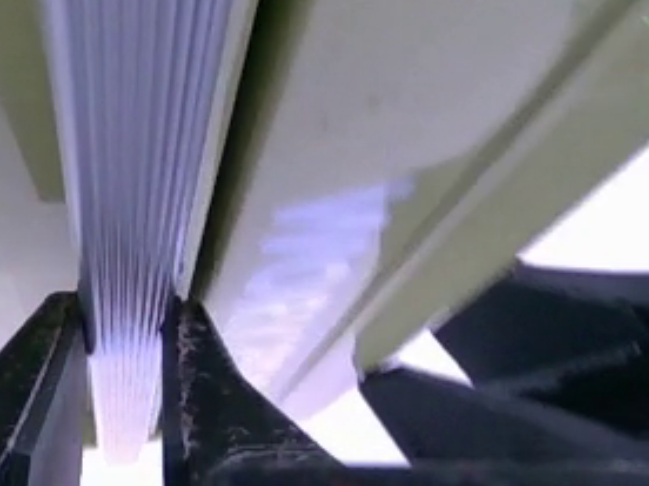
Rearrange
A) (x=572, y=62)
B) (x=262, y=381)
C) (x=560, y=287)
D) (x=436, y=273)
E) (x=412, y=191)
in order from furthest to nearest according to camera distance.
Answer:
(x=560, y=287) > (x=262, y=381) > (x=436, y=273) > (x=412, y=191) > (x=572, y=62)

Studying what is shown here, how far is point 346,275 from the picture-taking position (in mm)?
164

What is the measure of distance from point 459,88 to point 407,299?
0.084 meters

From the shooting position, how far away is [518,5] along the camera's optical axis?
88 millimetres

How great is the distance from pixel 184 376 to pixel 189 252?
2.5cm

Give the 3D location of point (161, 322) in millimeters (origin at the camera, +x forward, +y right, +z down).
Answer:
(145, -26, 13)

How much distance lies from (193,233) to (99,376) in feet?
0.201

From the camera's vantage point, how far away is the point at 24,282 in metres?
0.145

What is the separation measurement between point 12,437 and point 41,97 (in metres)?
0.035

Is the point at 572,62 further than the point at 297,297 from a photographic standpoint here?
No

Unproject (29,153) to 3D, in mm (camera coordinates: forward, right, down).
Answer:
(105, -35, -10)

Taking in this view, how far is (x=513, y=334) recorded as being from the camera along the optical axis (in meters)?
0.284

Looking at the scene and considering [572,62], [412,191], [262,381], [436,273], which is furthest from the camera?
[262,381]

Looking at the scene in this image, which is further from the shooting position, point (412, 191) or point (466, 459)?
point (466, 459)

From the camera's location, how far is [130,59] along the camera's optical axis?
0.079m

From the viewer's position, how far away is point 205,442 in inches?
3.37

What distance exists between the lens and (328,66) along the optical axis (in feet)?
0.305

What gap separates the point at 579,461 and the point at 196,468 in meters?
0.171

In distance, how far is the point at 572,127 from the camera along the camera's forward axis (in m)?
0.117

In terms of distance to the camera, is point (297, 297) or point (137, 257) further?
point (297, 297)

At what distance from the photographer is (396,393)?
0.236 meters

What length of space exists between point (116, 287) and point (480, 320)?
17.1cm

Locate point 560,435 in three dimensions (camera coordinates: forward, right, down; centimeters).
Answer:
(23.2, 5.5, 4.5)
